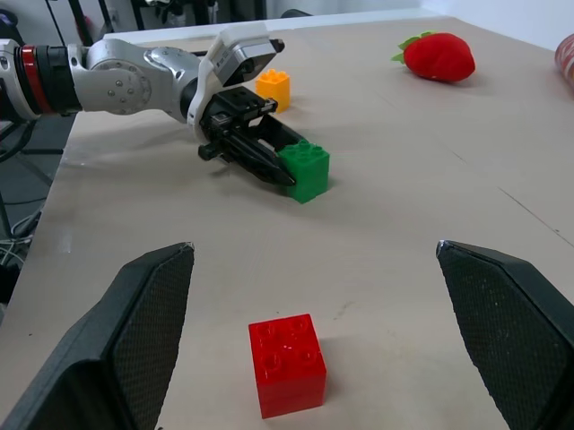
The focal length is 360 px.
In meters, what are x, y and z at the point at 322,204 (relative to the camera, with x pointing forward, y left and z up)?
(0.294, -0.033, 0.008)

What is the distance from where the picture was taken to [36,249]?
264mm

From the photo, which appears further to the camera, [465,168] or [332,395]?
[465,168]

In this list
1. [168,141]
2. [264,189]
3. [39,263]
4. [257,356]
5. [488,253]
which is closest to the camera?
[488,253]

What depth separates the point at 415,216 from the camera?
0.281 m

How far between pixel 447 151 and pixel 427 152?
0.021 m

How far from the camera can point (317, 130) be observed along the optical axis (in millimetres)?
396

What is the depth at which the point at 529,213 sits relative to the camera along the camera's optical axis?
281 mm

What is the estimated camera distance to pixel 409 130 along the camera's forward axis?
394 millimetres

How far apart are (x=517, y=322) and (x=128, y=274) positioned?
0.256ft

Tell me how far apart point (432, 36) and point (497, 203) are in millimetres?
319

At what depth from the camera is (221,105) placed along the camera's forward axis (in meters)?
0.305

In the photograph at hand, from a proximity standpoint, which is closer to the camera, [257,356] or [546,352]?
[546,352]

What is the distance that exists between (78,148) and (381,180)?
31.9 centimetres

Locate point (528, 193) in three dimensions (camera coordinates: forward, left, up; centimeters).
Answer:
(30.1, -21.0, 1.7)

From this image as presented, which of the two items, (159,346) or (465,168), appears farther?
(465,168)

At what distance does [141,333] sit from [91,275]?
0.207m

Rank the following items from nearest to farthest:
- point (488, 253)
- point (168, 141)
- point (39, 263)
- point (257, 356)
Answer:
1. point (488, 253)
2. point (257, 356)
3. point (39, 263)
4. point (168, 141)

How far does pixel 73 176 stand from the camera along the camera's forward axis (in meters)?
0.340

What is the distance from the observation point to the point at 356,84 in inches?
19.53

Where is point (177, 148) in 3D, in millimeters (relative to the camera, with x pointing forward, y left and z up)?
(373, 111, 69)

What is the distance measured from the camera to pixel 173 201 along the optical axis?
303 millimetres

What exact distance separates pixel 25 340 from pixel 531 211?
14.40 inches
